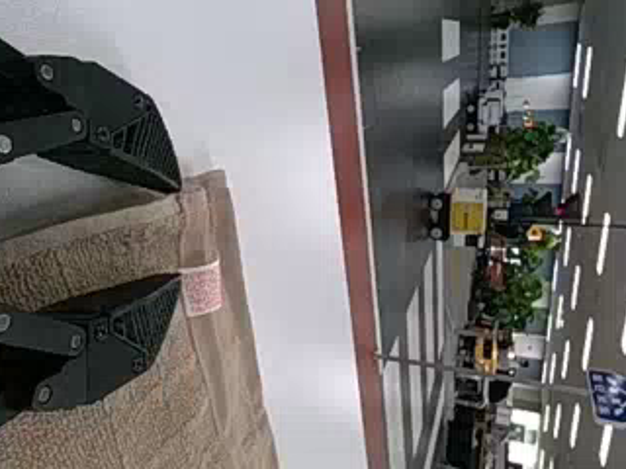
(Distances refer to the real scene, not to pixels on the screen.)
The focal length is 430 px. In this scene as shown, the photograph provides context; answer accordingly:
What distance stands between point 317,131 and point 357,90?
2642 mm

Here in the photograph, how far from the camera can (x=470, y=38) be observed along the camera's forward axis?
8168 millimetres

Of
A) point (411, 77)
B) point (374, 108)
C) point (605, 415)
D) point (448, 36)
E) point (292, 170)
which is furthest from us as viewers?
point (448, 36)

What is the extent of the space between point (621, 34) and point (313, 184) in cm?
966.5

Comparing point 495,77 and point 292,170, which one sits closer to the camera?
point 292,170

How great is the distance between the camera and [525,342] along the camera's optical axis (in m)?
12.61

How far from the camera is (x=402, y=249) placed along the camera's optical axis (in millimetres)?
4248

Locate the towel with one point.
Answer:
(206, 356)

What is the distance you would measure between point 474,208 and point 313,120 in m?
5.05

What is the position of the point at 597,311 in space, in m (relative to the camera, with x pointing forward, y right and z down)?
(7.684, 5.320, 1.444)

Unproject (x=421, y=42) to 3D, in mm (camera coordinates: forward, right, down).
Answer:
(4534, 1182, -2094)

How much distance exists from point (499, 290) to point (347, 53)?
30.755 feet

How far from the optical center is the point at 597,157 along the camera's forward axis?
8554mm

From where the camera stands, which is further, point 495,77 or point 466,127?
point 495,77

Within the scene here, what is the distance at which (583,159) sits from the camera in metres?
9.97

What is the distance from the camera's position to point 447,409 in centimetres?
769.3

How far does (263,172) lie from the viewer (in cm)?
30.2

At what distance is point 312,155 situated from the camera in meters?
0.37
